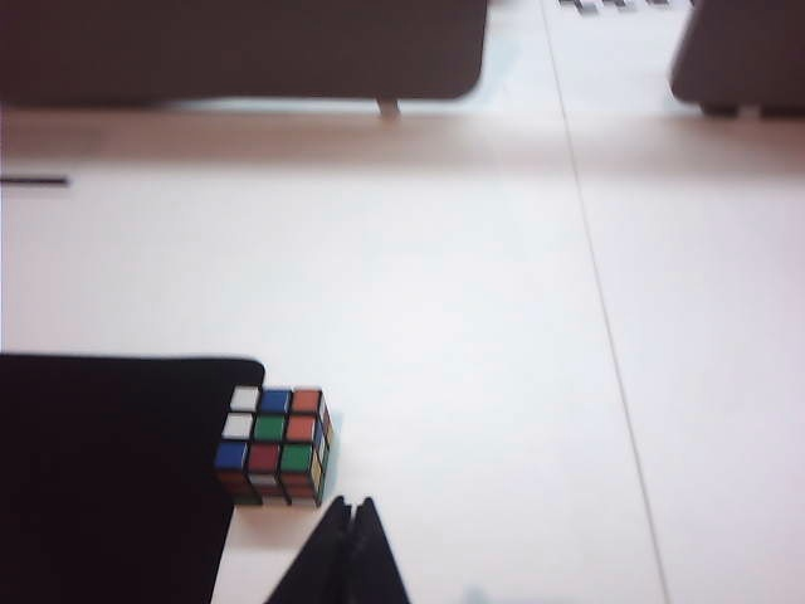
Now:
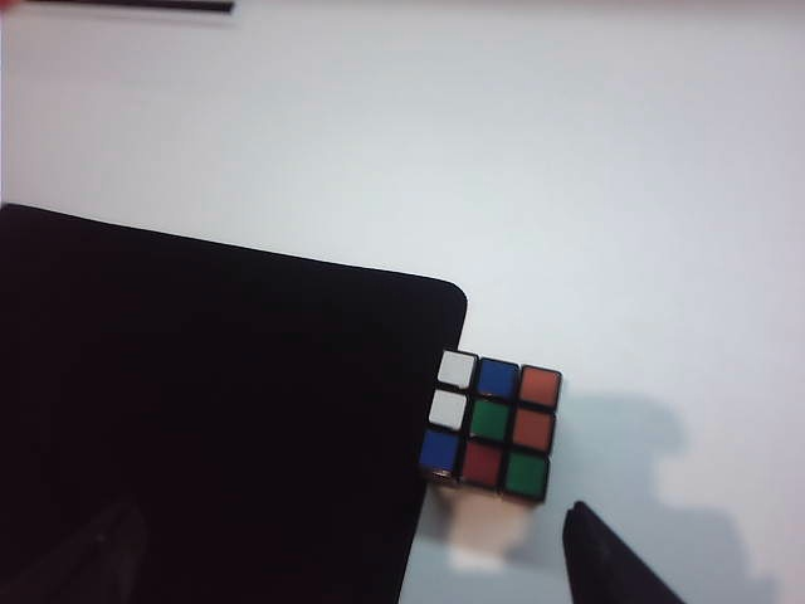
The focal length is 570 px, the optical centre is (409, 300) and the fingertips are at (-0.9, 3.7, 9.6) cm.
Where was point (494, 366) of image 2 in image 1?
[275, 394]
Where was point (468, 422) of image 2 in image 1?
[253, 432]
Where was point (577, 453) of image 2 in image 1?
[351, 464]
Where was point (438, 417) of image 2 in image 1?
[229, 432]
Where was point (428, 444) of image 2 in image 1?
[221, 453]
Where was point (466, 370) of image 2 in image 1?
[252, 397]
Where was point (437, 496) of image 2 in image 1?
[242, 517]
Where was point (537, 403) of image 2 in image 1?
[305, 411]
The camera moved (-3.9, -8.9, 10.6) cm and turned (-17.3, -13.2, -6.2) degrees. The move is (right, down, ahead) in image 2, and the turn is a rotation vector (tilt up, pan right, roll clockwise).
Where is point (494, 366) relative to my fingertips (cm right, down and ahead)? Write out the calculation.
Same point in image 1: (275, 394)
Lens distortion: small
Without the rotation = (275, 394) rotated by (17.3, 13.2, 6.2) degrees = (410, 212)
Shift in y = 212 - 366 = -154 px
Pixels from centre = 212 - 300 = -88 px
Depth = (focal length * move down - pixels from centre * move ahead) / shift = (570 * (-8.9) - (-88) * 10.6) / (-154) = (-5073 - (-932.8)) / (-154) = -4140.2 / (-154) = 26.9 cm
Right of the camera = (x - centre x) * depth / focal length = (494 - 409) * 26.9 / 570 = 4.0 cm
Down from the camera = (y - centre y) * depth / focal length = (366 - 300) * 26.9 / 570 = 3.1 cm
From the fingertips = (right, down, depth) - fingertips = (4.0, 3.1, 26.9) - (-0.9, 3.7, 9.6) = (4.9, -0.6, 17.3) cm
Is that point where the fingertips would close? no
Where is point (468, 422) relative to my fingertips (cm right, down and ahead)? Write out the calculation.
Same point in image 1: (253, 432)
Lens distortion: small
Without the rotation = (253, 432) rotated by (17.3, 13.2, 6.2) degrees = (387, 246)
Shift in y = 246 - 422 = -176 px
Pixels from centre = 246 - 300 = -54 px
Depth = (focal length * move down - pixels from centre * move ahead) / shift = (570 * (-8.9) - (-54) * 10.6) / (-176) = (-5073 - (-572.4)) / (-176) = -4500.6 / (-176) = 25.6 cm
Right of the camera = (x - centre x) * depth / focal length = (468 - 409) * 25.6 / 570 = 2.6 cm
Down from the camera = (y - centre y) * depth / focal length = (422 - 300) * 25.6 / 570 = 5.5 cm
From the fingertips = (right, down, depth) - fingertips = (2.6, 5.5, 25.6) - (-0.9, 3.7, 9.6) = (3.5, 1.8, 16.0) cm
Is that point where the fingertips would close? no
